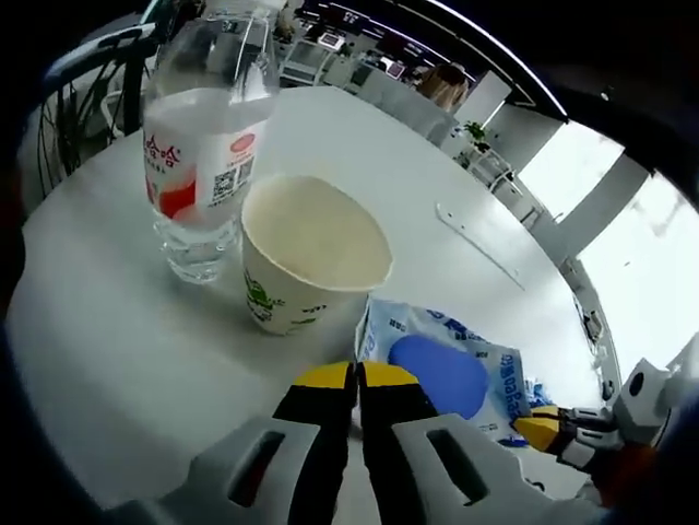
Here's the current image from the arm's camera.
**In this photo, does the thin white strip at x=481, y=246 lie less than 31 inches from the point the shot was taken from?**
yes

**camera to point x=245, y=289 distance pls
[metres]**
Roughly 0.147 metres.

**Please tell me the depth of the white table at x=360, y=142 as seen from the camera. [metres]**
I'd say 0.417 metres.

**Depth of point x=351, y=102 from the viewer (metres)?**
Approximately 0.646 metres.

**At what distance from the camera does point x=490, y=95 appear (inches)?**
Depth: 144.9 inches.

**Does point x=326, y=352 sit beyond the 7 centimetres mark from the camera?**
yes

